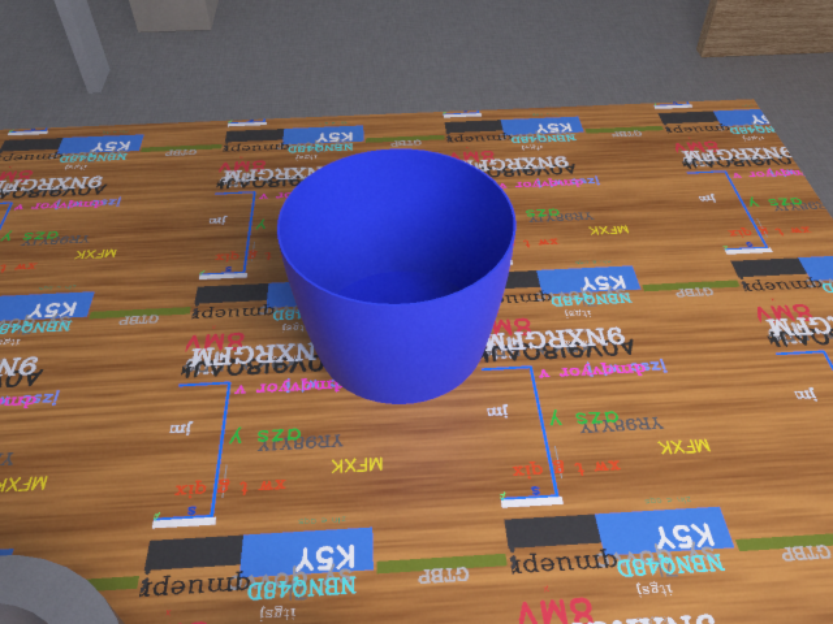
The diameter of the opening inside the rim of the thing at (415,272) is 10.3 cm.
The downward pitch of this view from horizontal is 48°.
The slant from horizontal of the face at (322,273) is 81°.
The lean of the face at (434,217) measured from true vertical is 7°.
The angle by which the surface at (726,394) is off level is 0°.
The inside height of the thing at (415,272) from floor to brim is 7.5 cm.
